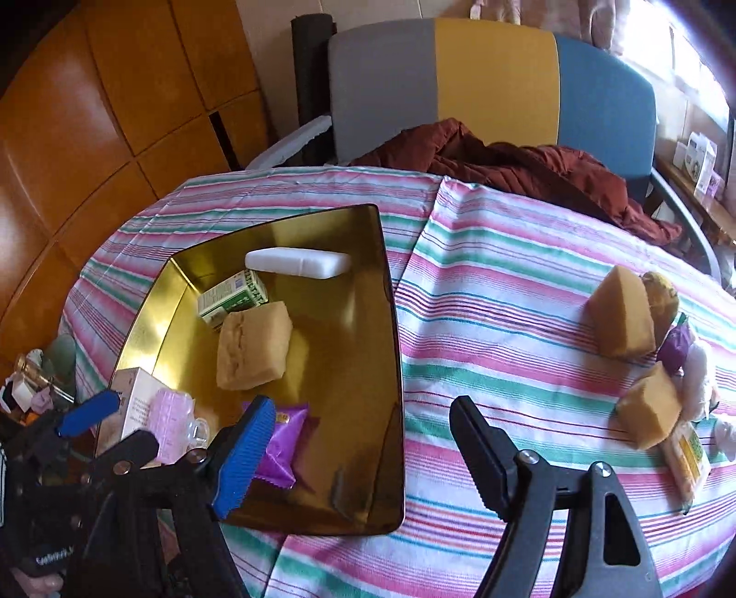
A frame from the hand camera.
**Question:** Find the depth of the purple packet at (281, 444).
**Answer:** About 0.162 m.

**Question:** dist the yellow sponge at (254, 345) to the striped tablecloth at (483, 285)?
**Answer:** About 0.209 m.

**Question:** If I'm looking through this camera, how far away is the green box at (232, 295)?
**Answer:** About 0.256 m.

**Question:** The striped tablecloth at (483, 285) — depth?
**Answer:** About 0.248 m.

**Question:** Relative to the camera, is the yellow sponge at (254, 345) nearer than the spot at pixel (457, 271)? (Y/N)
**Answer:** Y.

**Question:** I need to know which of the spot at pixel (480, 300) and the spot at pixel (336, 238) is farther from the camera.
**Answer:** The spot at pixel (336, 238).

